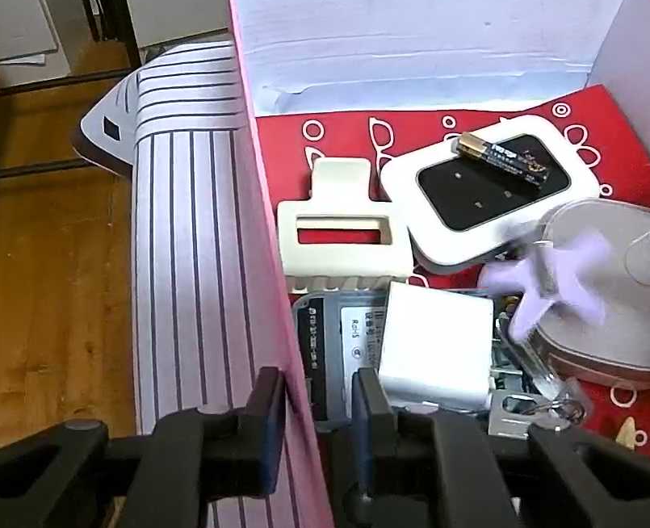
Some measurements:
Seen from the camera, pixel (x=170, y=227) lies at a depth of 276 mm.
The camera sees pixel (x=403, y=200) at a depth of 258 mm.
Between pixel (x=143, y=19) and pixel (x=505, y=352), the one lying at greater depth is pixel (x=143, y=19).
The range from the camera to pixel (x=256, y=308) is 254 mm.
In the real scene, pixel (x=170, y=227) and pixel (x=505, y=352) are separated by 160 mm, point to point.
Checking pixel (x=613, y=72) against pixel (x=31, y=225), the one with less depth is pixel (x=613, y=72).
